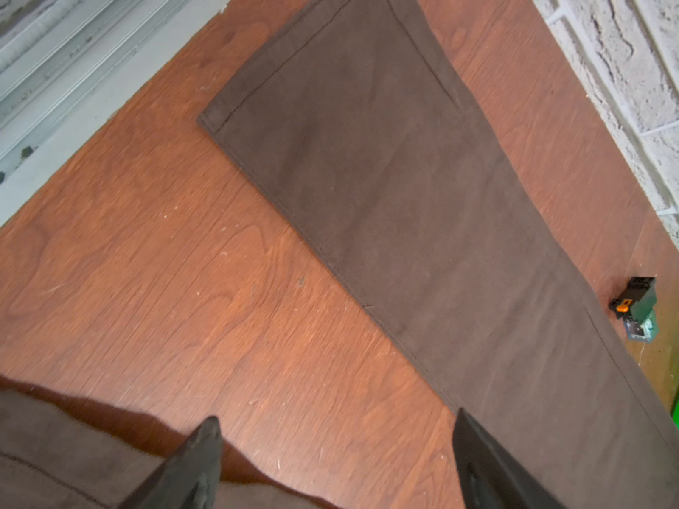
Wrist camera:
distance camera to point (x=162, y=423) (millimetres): 184
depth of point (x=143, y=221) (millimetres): 185
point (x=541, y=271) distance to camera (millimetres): 326
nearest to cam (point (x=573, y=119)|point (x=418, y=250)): point (x=418, y=250)
